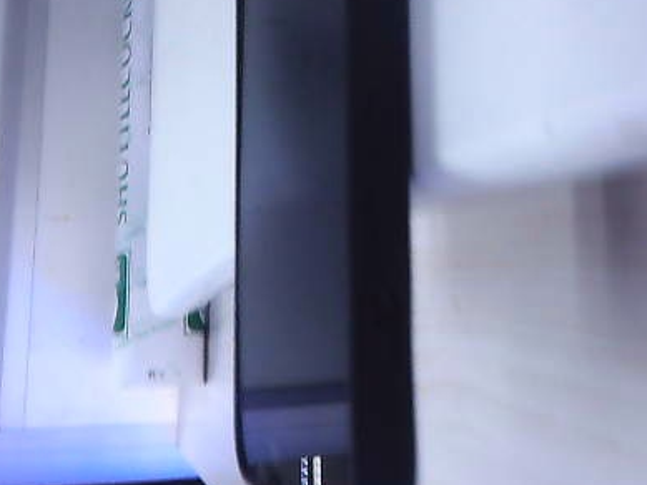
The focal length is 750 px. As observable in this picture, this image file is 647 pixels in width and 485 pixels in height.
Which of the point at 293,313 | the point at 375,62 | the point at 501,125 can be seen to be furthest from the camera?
the point at 293,313

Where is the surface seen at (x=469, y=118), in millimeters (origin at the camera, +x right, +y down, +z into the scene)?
(19, -16, 97)

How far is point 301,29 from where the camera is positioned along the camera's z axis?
0.138 meters

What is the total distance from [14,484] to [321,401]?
0.597 meters

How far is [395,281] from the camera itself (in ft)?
0.357

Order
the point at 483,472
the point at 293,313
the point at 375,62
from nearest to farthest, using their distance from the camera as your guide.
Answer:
the point at 375,62
the point at 293,313
the point at 483,472

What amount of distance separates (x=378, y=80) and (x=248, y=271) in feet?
0.221

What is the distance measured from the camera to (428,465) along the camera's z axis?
23.4 centimetres

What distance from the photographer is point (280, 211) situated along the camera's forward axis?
0.146 meters

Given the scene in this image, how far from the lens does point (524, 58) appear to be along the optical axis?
0.085 meters

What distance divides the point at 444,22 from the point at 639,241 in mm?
70

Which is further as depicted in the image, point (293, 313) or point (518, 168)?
point (293, 313)

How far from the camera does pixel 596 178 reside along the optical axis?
0.161 metres

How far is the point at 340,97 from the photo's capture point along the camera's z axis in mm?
117

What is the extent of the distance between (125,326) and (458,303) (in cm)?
37.9

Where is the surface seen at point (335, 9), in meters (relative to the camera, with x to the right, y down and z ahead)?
(0.002, -0.037, 0.121)

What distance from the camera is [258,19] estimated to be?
0.168 metres

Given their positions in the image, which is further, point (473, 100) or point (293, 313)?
point (293, 313)

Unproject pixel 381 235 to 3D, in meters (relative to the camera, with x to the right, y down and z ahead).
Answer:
(0.008, -0.001, 0.109)

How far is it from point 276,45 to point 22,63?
1.901ft

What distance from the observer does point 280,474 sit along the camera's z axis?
0.140 m

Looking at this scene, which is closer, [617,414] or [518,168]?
[518,168]

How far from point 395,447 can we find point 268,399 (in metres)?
0.047
